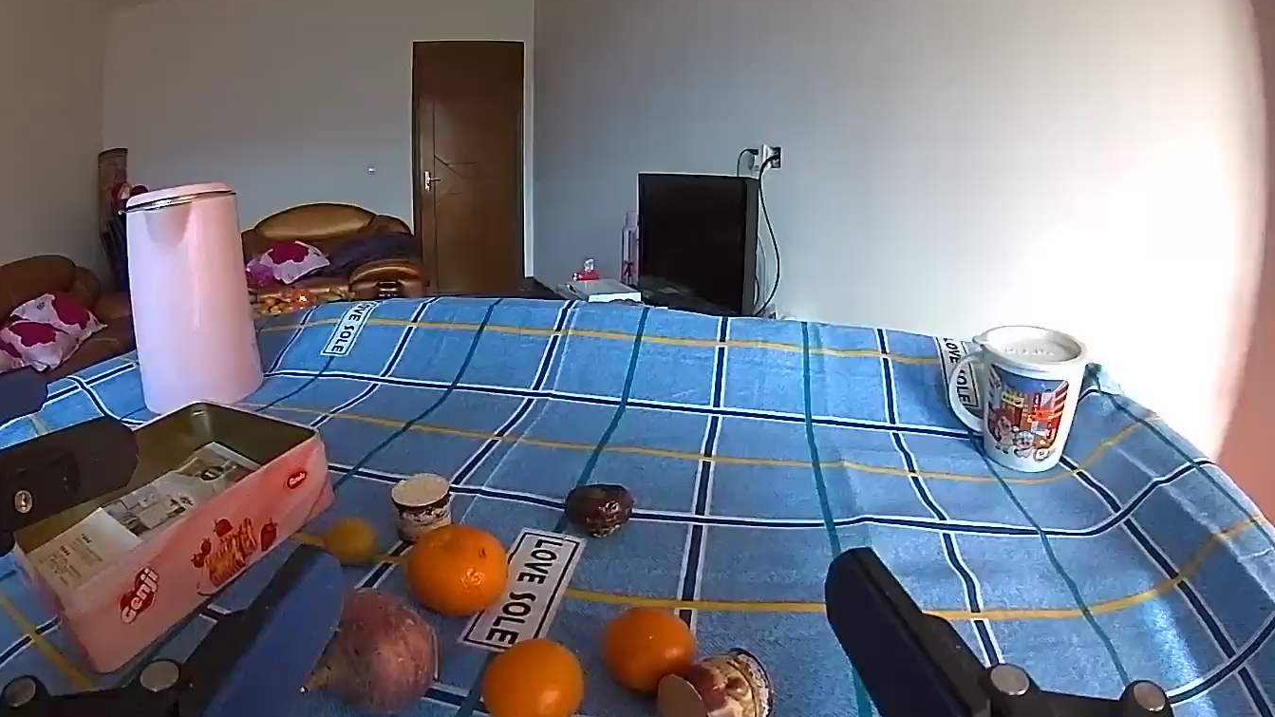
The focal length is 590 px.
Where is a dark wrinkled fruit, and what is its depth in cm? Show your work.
Position in the image: (600, 507)
Endpoints: (564, 510), (632, 510)
Size in the image = 632 − 564 = 68 px
Actual size ≈ 3.8 cm
Distance = focal length × actual size / size in the image = 590 × 3.8 / 68 = 33.0 cm
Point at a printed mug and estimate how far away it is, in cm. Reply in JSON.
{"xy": [1029, 406], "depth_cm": 34.8}
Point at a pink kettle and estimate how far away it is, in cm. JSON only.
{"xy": [191, 298], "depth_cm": 45.7}
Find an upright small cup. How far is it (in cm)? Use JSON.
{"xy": [423, 507], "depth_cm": 30.1}
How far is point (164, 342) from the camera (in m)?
0.454
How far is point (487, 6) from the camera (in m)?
3.925
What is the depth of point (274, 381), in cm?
55.5
